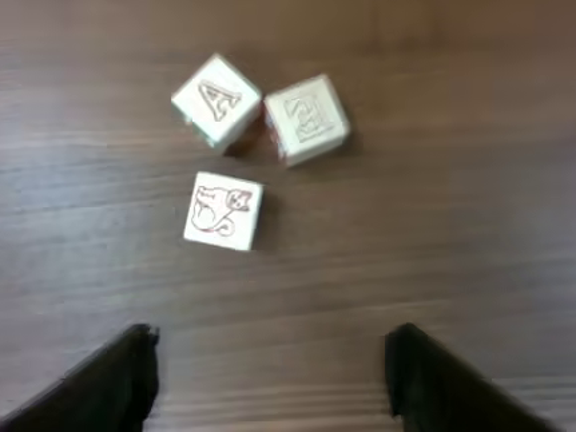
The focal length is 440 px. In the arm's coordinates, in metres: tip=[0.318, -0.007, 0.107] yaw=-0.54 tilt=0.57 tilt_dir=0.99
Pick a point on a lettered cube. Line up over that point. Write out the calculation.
Lettered cube: at (306, 117)
Going straight down, the gripper lands at: (269, 289)
Gap right in the image ≈ 0.015 m
Gap up in the image ≈ 0.078 m
Image right, in the arm's axes = (cos(yaw), sin(yaw)) = (cos(-0.54), sin(-0.54)) = (0.858, -0.514)
Image up, in the arm's axes = (-sin(yaw), cos(yaw)) = (0.514, 0.858)
Move = gap right × image right + gap up × image up = 0.015 × (0.858, -0.514) + 0.078 × (0.514, 0.858) = (0.053, 0.059) m
Target = tip + move = (0.318, -0.007) + (0.053, 0.059) = (0.371, 0.052) m
Distance to move = √(0.053² + 0.059²) = 0.079 m
Lined up to begin with (within 0.02 m)? 0.079 ≥ 0.02, so no
